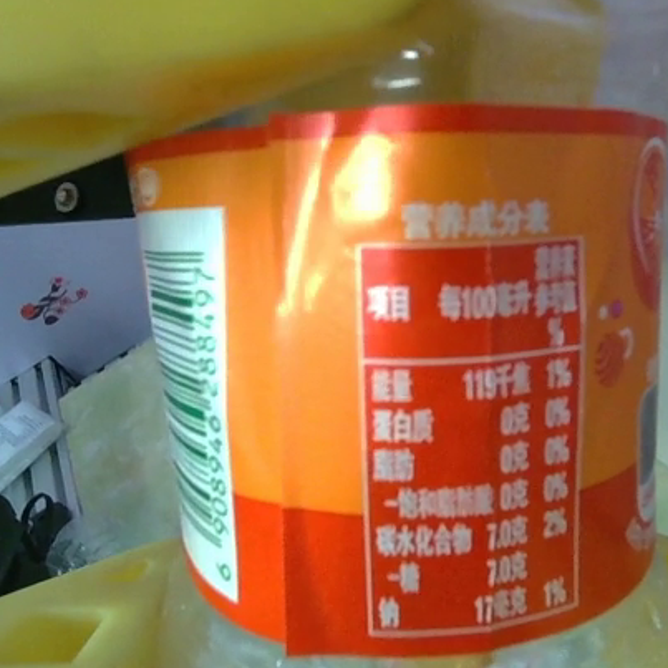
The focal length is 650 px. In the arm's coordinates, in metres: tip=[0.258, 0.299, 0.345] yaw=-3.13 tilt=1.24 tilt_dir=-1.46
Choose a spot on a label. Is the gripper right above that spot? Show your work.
Label: at (405, 383)
Going straight down, the gripper lands at: (404, 570)
Offset right in the picture ≈ 0.014 m
Offset up in the picture ≈ -0.005 m (measured in the arm's xy plane; from this camera angle, the point appears above the landing spot)
Picture right, in the arm's axes = (cos(yaw), sin(yaw)) = (cos(-3.13), sin(-3.13)) = (-1.000, -0.012)
Picture up, in the arm's axes = (-sin(yaw), cos(yaw)) = (0.012, -1.000)
Move = offset right × picture right + offset up × picture up = 0.014 × (-1.000, -0.012) + (-0.005) × (0.012, -1.000) = (-0.014, 0.005) m
Target = tip + move = (0.258, 0.299) + (-0.014, 0.005) = (0.244, 0.304) m
Distance to move = √((-0.014)² + 0.005²) = 0.015 m
Lined up (within 0.02 m)? 0.015 < 0.02, so yes
